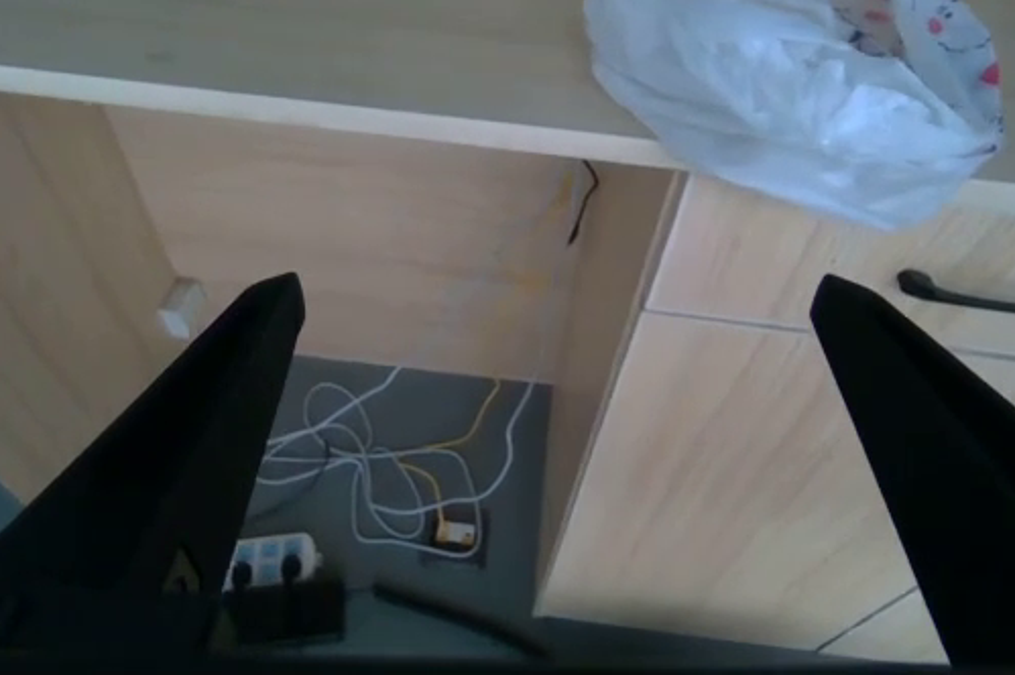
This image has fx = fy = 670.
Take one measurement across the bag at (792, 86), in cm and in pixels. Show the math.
True size ≈ 25.0 cm
Edge pixels: (603, 86), (997, 86)
Apparent size = 997 - 603 = 394 px
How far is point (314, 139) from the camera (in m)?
0.982
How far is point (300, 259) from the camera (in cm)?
117.2
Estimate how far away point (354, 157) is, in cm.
99.8
